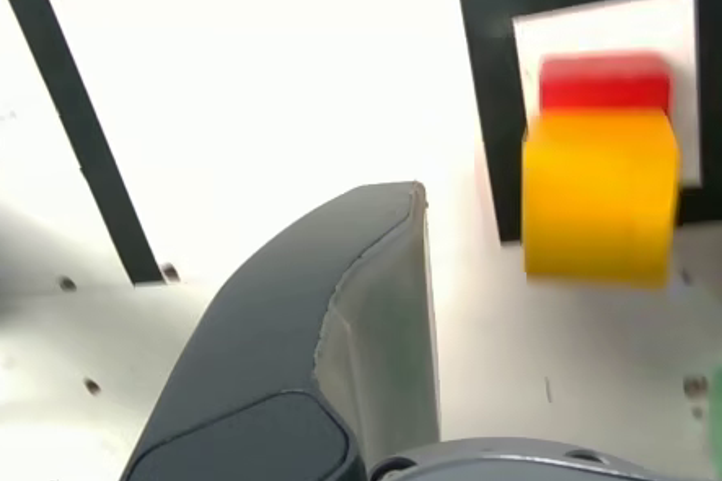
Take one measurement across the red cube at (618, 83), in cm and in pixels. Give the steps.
Actual span: about 3.9 cm
Edges: (540, 83), (672, 83)
Span in the image = 672 - 540 = 132 px
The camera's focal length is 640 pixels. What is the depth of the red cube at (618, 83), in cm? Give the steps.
Distance from the camera = focal length * actual span / span in the image = 640 * 3.9 / 132 = 18.9 cm
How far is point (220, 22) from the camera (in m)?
0.25
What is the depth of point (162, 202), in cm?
29.6
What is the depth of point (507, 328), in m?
0.29
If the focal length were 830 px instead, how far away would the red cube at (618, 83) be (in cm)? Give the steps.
Distance from the camera = focal length * actual span / span in the image = 830 * 3.9 / 132 = 24.5 cm
